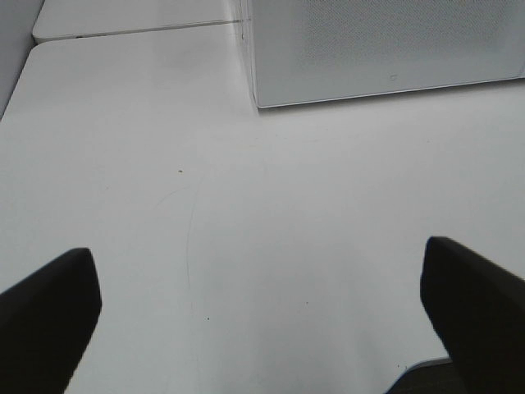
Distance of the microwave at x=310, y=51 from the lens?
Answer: 45.0 centimeters
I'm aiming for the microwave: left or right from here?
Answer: right
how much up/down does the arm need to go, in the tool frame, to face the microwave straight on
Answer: 4.5 centimeters up
